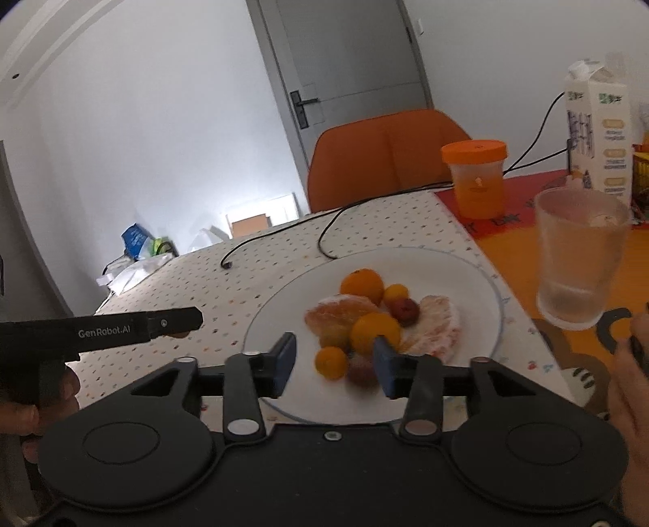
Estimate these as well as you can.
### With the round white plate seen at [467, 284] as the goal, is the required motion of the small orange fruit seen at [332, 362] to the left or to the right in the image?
Right

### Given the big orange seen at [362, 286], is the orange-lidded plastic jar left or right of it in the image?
Right

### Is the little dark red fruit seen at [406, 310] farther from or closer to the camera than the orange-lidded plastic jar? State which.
Closer

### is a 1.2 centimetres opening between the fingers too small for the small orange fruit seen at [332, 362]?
Yes

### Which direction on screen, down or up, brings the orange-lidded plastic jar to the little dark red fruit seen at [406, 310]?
Down

